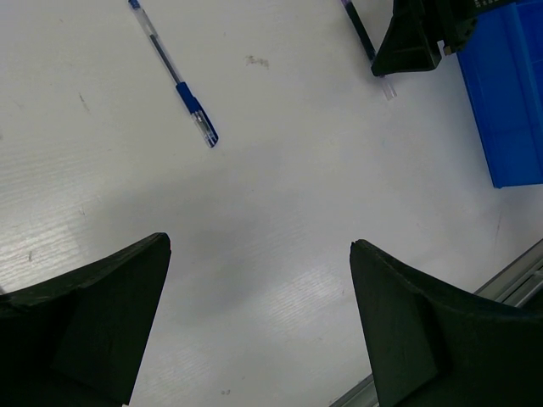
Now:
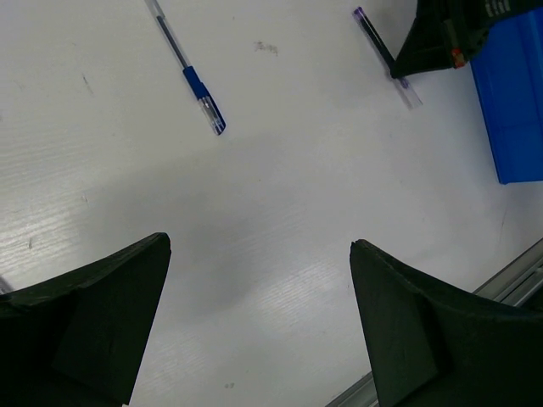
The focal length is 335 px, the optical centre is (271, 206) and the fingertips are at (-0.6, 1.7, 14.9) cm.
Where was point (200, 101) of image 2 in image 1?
[193, 115]
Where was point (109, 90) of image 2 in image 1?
[104, 107]
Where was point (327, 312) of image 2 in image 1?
[322, 318]
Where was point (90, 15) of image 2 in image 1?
[85, 36]
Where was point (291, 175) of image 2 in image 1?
[284, 183]
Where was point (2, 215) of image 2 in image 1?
[3, 230]
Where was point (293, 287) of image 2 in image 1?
[288, 294]
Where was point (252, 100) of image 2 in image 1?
[244, 112]
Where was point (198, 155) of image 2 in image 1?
[192, 167]
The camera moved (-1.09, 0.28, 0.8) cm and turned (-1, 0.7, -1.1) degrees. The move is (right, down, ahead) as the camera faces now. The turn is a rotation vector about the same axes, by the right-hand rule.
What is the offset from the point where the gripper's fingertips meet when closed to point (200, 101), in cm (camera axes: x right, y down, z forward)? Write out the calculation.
Match in image 1: (193, 115)
Lens distortion: small
With the camera's turn undone = (193, 115) rotated by (1, -0.7, 1.1) degrees = (190, 107)
Disparity in x = 190 - 200 = -10 px
Pixels from centre = 190 - 271 = -81 px
Depth = (focal length · move right - pixels from centre · move ahead) / disparity = (335 · (-1.09) - (-81) · 0.8) / (-10) = (-365.15 - (-64.8)) / (-10) = -300.35 / (-10) = 30.0 cm
Right of the camera = (x - centre x) · depth / focal length = (200 - 271) · 30.0 / 335 = -6.4 cm
Down from the camera = (y - centre y) · depth / focal length = (101 - 206) · 30.0 / 335 = -9.4 cm
From the fingertips = (right, down, depth) - fingertips = (-6.4, -9.4, 30.0) - (-0.6, 1.7, 14.9) = (-5.8, -11.1, 15.1) cm
Between the fingers? no
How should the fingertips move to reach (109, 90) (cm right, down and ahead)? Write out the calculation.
Match in image 1: (104, 107)
Lens distortion: small
With the camera's turn undone = (104, 107) rotated by (1, -0.7, 1.1) degrees = (100, 97)
Disparity in x = 100 - 109 = -9 px, too small to triangulate
Depth by eye ≈ 27.6 cm
Right of the camera ≈ -13.6 cm
Down from the camera ≈ -9.7 cm
From the fingertips = (right, down, depth) - fingertips = (-13.6, -9.7, 27.6) - (-0.6, 1.7, 14.9) = (-13.0, -11.4, 12.7) cm
Between the fingers? no
